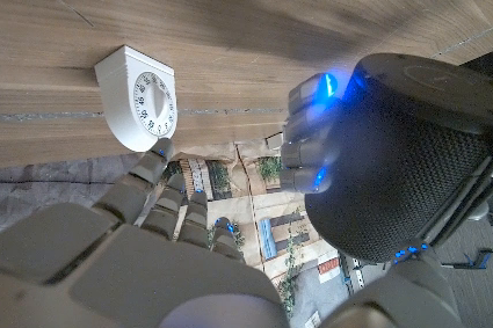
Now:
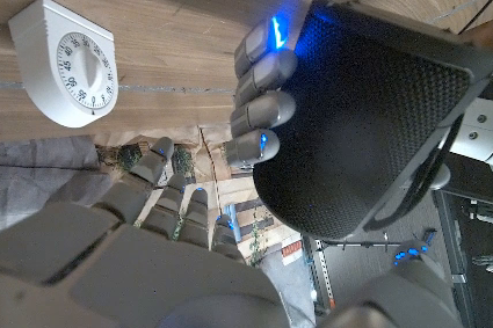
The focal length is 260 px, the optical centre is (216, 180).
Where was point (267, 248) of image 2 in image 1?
[303, 264]
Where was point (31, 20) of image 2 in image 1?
[115, 65]
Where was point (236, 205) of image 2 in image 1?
[270, 220]
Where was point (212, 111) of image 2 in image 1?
[249, 129]
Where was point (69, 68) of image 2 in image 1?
[142, 103]
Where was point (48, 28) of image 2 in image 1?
[128, 71]
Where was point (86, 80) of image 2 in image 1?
[154, 112]
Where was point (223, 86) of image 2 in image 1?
[261, 106]
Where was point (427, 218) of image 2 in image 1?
[481, 238]
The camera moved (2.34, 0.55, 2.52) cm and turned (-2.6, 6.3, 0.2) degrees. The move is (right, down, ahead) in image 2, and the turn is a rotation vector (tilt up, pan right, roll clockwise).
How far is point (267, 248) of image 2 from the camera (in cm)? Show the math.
Same point in image 1: (303, 264)
Lens distortion: small, but non-square pixels can throw off triangulation
Depth by eye: about 101.3 cm
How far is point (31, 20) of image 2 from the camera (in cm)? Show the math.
Same point in image 1: (115, 65)
Lens distortion: small, but non-square pixels can throw off triangulation
Depth by eye: about 21.0 cm
